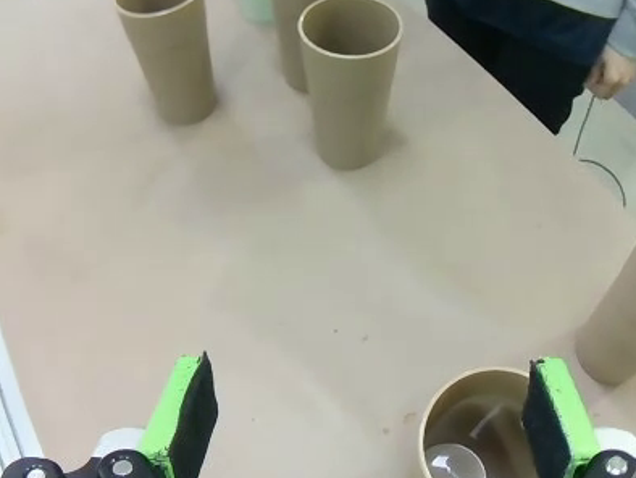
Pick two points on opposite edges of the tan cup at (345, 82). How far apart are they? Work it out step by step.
Physical size ~ 7.3 cm
Edges: (307, 82), (391, 82)
Size in the image = 391 - 307 = 84 px
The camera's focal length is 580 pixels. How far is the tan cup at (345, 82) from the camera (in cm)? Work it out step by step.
Depth = focal length * physical size / size in the image = 580 * 7.3 / 84 = 50.4 cm
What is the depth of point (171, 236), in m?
0.551
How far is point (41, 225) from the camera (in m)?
0.558
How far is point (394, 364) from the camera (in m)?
0.480
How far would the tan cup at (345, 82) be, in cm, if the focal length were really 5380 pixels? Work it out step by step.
Depth = focal length * physical size / size in the image = 5380 * 7.3 / 84 = 467.5 cm
